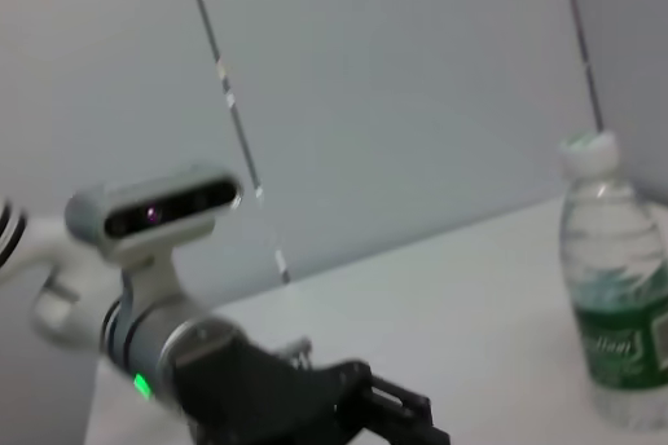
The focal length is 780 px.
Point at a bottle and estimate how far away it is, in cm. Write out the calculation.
Pixel: (612, 300)
Edge pixels: (589, 134), (648, 429)
Size in the image = √((648 − 589)² + (429 − 134)²) = 301 px
True size ≈ 17.7 cm
Depth = focal length × true size ÷ size in the image = 780 × 17.7 ÷ 301 = 45.9 cm
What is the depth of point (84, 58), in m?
0.803
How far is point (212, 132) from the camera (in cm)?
84.2
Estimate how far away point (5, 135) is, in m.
0.802
